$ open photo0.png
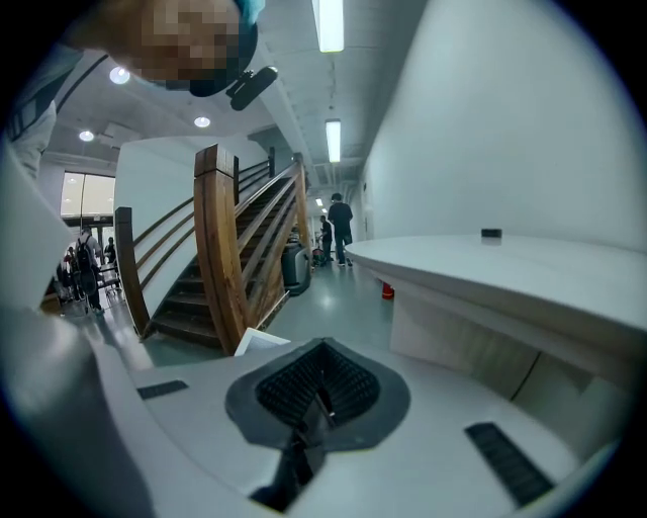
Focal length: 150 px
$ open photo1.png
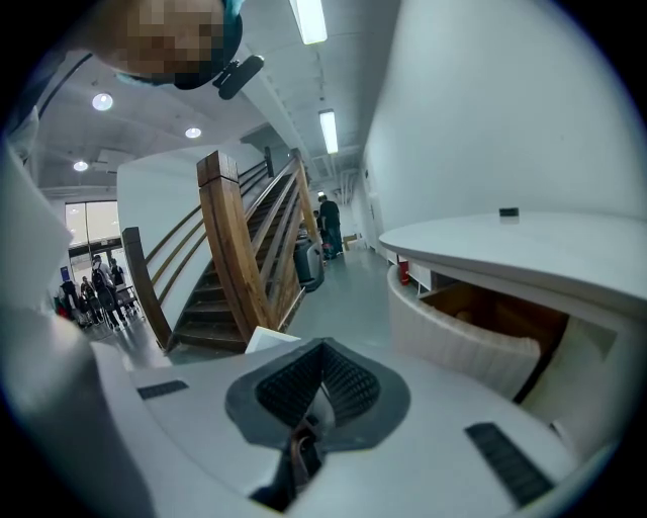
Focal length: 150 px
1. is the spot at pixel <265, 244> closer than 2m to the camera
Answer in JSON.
{"answer": true}
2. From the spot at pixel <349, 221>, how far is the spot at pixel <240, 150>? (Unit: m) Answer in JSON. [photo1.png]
{"answer_m": 4.10}
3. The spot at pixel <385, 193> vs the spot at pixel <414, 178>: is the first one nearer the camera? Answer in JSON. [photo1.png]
{"answer": false}
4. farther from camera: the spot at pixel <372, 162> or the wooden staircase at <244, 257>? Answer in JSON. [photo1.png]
{"answer": "spot at pixel <372, 162>"}
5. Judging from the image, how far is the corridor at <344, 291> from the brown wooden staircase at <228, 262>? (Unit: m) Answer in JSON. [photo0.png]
{"answer_m": 1.56}
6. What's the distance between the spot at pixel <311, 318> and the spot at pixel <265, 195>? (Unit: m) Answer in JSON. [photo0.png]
{"answer_m": 1.77}
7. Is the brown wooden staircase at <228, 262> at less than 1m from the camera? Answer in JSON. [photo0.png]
{"answer": true}
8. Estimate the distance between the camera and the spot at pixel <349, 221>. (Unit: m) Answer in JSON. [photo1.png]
{"answer_m": 5.54}
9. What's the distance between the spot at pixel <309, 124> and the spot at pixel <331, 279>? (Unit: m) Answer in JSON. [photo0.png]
{"answer_m": 2.49}
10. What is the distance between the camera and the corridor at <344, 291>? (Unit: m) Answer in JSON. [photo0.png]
{"answer_m": 2.01}
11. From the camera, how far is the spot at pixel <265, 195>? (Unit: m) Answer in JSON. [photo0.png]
{"answer_m": 2.01}
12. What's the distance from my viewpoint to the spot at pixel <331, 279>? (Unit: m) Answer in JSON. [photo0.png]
{"answer_m": 2.55}
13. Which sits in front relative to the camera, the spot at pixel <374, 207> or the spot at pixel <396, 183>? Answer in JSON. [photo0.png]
{"answer": "spot at pixel <396, 183>"}
